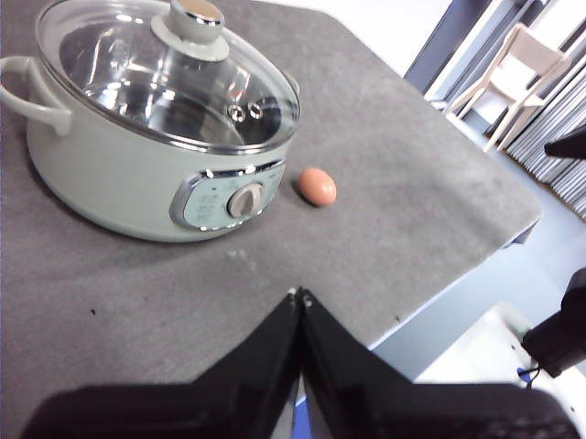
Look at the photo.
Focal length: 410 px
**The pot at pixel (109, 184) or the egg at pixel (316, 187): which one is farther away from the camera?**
The egg is further away.

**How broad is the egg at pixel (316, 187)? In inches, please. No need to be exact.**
The egg at pixel (316, 187): about 2 in.

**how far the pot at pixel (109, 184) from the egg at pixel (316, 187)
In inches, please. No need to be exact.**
~11 in

